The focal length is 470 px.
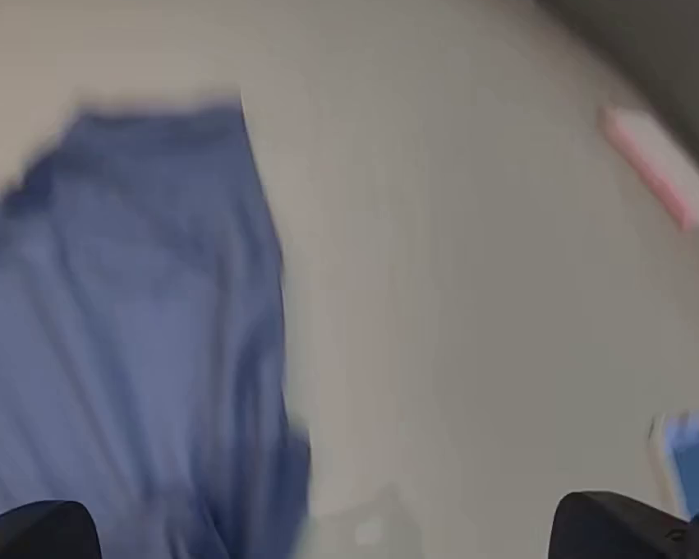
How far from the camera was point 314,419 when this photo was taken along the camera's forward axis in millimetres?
268

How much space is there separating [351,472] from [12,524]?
214 millimetres

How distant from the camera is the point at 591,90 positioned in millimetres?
685

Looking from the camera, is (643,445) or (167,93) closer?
(643,445)

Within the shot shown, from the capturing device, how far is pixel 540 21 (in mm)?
854

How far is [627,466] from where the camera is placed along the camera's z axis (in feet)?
0.953

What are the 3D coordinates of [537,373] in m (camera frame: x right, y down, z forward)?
(0.139, 0.068, 0.323)

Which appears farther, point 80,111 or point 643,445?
point 80,111

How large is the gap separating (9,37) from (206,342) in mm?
529

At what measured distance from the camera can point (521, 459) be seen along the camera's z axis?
0.918ft

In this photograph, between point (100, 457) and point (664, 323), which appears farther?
point (664, 323)

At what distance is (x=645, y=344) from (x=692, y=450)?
0.104 m

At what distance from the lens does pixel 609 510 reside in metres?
0.073

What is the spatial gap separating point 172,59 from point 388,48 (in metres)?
0.281

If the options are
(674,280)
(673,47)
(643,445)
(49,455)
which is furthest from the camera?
(673,47)

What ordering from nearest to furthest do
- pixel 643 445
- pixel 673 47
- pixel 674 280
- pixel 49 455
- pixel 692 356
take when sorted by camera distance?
1. pixel 49 455
2. pixel 643 445
3. pixel 692 356
4. pixel 674 280
5. pixel 673 47

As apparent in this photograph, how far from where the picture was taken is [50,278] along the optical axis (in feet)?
0.900

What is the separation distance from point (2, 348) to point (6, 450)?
67mm

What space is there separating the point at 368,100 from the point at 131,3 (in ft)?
1.251

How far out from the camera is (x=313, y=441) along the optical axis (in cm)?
26.0

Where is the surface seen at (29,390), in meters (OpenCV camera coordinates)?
(-0.189, 0.066, 0.230)

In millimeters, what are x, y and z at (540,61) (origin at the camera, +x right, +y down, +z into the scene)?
(326, -366, 696)

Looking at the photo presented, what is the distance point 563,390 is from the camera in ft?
1.045
